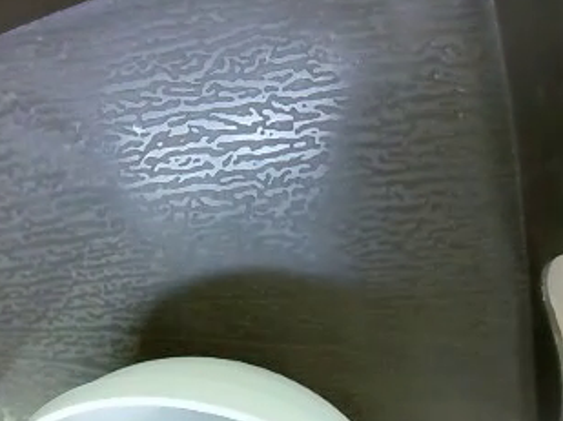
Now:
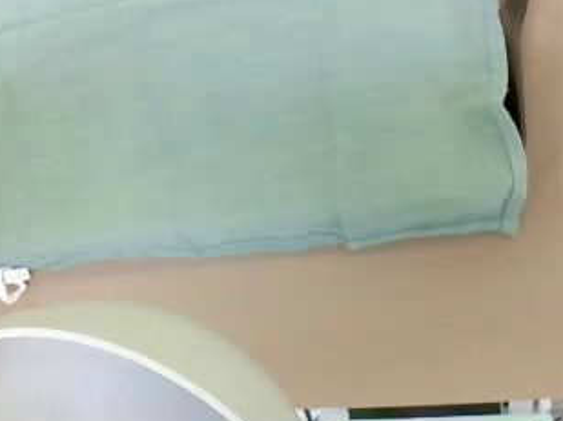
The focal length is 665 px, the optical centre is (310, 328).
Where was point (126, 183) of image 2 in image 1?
out of view
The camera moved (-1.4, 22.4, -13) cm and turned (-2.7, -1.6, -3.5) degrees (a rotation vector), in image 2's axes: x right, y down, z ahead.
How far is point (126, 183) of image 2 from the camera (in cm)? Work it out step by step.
In image 1: out of view, so can't triangulate
Depth by eye ≈ 41.4 cm
